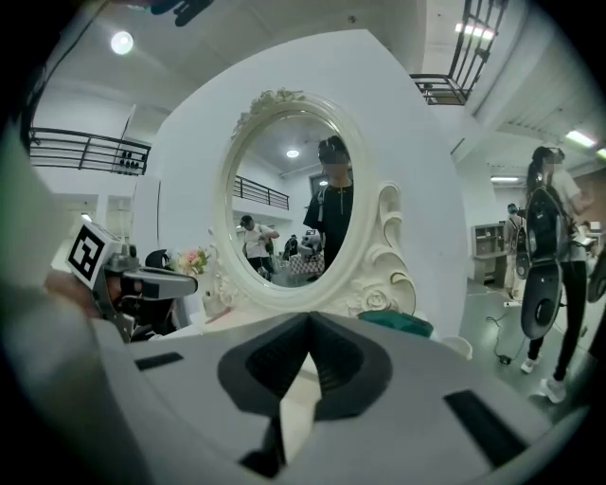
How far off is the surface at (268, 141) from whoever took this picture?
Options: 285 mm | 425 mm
425 mm
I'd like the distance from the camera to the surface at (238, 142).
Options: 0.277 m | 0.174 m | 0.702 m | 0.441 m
0.441 m
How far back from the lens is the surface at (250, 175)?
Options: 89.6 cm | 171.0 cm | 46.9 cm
46.9 cm
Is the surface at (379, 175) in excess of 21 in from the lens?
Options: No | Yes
No
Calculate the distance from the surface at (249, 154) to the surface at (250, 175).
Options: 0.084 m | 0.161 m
0.084 m
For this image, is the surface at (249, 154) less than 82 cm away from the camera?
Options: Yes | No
Yes
